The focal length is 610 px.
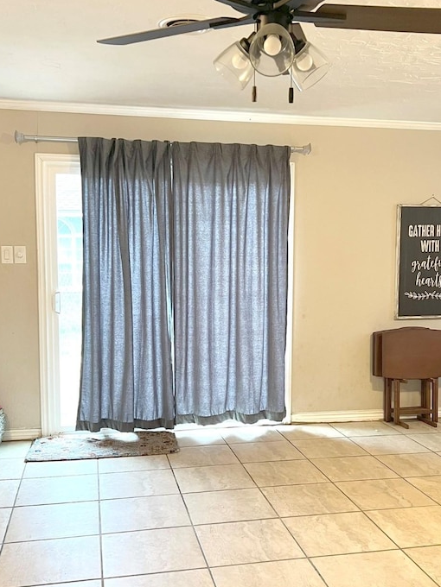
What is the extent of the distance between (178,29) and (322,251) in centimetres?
279

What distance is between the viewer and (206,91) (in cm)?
371

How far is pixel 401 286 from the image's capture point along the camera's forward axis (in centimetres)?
459

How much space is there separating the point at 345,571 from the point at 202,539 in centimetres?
64

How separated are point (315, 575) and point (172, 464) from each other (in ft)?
4.66

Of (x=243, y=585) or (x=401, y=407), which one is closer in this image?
(x=243, y=585)

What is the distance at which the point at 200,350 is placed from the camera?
4.17 metres

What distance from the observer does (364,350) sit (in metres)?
4.58

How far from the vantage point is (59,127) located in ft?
13.4

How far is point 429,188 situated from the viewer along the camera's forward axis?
4.60 meters

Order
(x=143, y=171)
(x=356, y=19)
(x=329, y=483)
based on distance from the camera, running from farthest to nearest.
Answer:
1. (x=143, y=171)
2. (x=329, y=483)
3. (x=356, y=19)

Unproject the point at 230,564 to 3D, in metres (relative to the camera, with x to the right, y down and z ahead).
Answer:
(0.04, 1.11, 2.47)

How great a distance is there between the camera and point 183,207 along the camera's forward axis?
410 cm

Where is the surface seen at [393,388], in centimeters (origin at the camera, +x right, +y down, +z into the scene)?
(132, 72, 460)

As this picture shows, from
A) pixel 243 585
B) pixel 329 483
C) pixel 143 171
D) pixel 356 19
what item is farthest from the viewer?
pixel 143 171

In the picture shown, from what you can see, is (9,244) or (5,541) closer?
(5,541)

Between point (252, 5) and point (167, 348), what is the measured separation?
272 cm

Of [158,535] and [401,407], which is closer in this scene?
[158,535]

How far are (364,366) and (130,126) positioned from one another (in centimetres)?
242

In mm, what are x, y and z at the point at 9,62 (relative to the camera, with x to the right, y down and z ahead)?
(-1072, -1173, 3173)

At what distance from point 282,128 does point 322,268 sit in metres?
1.05

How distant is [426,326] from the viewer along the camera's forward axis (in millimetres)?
4674

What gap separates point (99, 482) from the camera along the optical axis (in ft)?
11.0
